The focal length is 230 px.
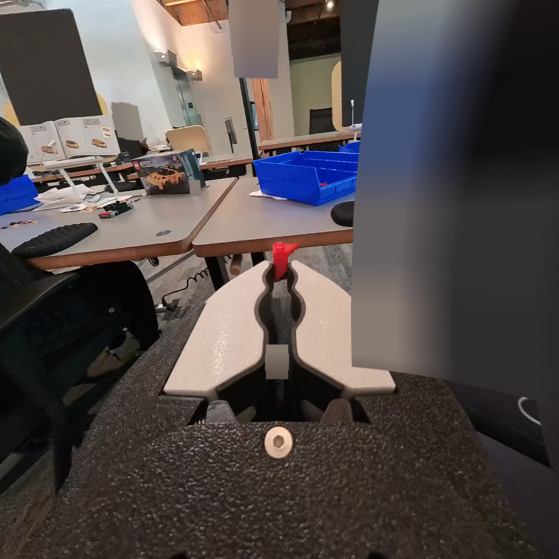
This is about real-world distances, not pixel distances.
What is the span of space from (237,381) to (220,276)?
34.86 inches

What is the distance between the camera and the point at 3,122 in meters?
0.44

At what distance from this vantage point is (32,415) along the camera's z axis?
47.6 centimetres

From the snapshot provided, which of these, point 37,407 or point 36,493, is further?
point 36,493

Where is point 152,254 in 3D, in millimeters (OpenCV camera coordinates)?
(-286, -56, 528)

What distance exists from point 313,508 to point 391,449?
1.9 cm

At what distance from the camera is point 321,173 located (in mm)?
821

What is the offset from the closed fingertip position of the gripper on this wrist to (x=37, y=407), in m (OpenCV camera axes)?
(-0.491, 0.269, 0.331)

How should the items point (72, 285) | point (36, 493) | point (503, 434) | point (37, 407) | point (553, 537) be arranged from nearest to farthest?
point (503, 434) < point (553, 537) < point (37, 407) < point (72, 285) < point (36, 493)

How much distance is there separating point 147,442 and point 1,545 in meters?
1.21

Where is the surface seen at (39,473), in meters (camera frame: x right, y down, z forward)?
(-0.823, 0.666, 0.805)

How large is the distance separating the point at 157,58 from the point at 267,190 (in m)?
5.46

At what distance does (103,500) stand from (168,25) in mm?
7412

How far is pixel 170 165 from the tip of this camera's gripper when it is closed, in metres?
0.95

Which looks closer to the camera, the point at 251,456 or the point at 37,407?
the point at 251,456

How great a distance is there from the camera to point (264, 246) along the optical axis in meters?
0.52

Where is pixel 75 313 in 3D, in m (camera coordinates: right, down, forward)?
(-0.496, 0.082, 0.569)

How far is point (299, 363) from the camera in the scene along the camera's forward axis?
0.07 meters

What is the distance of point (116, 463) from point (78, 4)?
6.35m

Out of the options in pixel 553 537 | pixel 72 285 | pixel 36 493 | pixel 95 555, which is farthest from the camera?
pixel 36 493

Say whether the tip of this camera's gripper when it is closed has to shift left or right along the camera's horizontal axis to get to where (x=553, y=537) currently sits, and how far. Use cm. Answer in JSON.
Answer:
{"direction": "right", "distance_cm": 29.5}

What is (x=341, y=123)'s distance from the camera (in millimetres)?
937

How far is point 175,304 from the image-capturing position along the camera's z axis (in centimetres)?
152.8

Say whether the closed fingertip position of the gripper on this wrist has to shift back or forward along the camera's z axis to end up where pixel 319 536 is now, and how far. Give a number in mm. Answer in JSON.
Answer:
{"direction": "back", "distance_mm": 106}

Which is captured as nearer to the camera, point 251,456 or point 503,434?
point 251,456

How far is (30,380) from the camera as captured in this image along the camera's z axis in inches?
17.77

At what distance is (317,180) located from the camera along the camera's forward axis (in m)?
0.60
